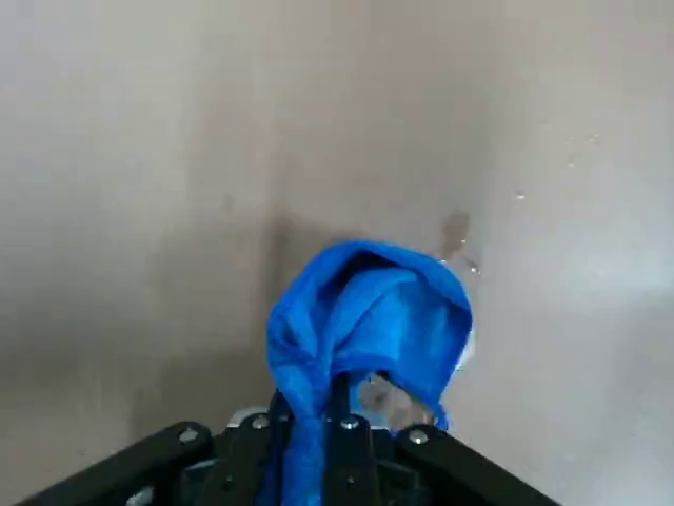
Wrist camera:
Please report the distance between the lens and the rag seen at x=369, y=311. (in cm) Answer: 14.6
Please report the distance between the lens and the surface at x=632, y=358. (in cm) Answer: 27.8
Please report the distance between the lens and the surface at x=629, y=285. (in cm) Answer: 27.3
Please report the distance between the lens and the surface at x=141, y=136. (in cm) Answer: 15.3
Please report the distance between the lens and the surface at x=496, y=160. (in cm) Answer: 22.2
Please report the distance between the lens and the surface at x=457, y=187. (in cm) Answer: 21.2
